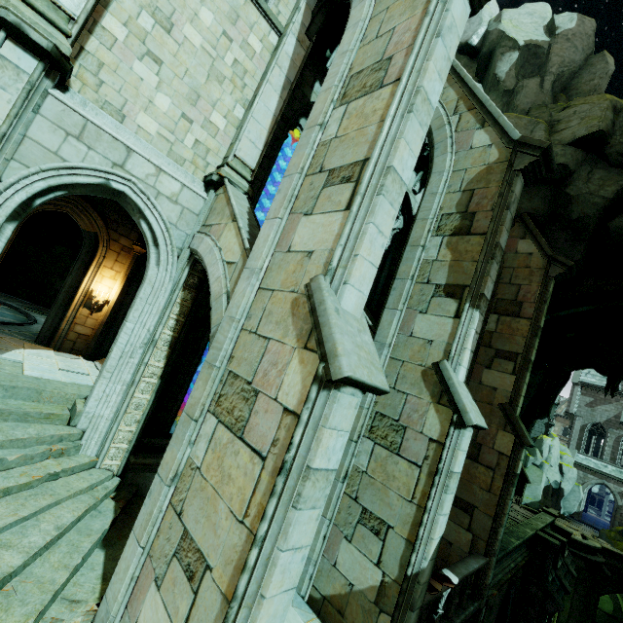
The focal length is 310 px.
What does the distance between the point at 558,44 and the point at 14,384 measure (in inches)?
922

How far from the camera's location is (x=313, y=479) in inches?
129

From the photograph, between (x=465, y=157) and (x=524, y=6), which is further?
(x=524, y=6)

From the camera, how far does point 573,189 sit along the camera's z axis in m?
11.8

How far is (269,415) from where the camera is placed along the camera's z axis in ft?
12.3

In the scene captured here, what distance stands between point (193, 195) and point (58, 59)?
307cm

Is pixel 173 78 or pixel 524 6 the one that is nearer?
pixel 173 78

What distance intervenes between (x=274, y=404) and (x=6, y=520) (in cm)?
474

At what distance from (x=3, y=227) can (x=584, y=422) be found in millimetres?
54889

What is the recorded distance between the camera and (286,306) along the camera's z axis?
4266mm

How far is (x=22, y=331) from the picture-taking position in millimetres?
11633

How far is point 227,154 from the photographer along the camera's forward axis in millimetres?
8289

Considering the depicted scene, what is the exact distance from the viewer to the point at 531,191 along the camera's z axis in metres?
12.5

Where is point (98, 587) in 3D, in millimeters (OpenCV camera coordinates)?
(-3323, 4312, 4867)

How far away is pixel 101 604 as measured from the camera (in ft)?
14.7

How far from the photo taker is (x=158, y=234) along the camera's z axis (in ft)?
23.6

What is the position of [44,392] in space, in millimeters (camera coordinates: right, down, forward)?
(-5871, 1786, 6844)

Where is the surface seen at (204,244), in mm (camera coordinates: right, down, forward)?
(-2405, -1504, 7027)

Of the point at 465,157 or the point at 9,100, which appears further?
the point at 465,157

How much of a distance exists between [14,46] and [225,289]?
522 centimetres

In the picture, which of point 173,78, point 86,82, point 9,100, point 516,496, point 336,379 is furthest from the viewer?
point 516,496

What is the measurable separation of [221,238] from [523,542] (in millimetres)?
18139

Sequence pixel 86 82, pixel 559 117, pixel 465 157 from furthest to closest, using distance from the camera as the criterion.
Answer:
1. pixel 559 117
2. pixel 465 157
3. pixel 86 82
